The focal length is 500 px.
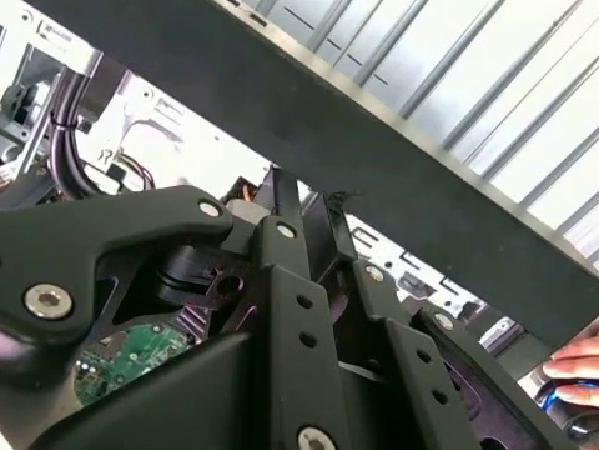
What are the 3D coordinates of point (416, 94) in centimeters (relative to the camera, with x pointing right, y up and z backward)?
(8.0, 9.0, -35.0)

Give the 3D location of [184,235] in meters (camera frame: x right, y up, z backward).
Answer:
(-0.025, -0.002, -0.104)

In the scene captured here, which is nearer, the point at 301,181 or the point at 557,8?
the point at 301,181

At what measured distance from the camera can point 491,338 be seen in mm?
230

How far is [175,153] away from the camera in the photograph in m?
0.366

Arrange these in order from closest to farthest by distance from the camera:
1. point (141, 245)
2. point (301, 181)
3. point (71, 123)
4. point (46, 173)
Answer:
1. point (141, 245)
2. point (301, 181)
3. point (71, 123)
4. point (46, 173)

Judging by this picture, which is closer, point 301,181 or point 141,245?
point 141,245

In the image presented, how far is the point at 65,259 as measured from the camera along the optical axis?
0.245ft

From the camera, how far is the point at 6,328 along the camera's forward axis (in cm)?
6.1

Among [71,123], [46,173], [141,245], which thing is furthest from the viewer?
[46,173]

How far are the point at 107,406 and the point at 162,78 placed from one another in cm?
13.5

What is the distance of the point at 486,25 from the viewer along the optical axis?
1.081 ft

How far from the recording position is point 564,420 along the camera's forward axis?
43.2cm

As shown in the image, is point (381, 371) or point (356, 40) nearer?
point (381, 371)

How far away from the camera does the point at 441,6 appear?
1.061 feet

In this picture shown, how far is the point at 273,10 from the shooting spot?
1.057 ft

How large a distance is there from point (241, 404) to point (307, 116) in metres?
0.125

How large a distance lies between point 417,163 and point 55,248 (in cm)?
14.0

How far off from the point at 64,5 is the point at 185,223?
0.105 metres

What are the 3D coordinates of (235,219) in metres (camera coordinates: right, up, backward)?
(-0.016, 0.001, -0.124)

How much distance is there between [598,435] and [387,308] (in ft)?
1.356

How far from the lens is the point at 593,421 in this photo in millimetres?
425

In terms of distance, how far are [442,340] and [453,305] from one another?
0.394 ft
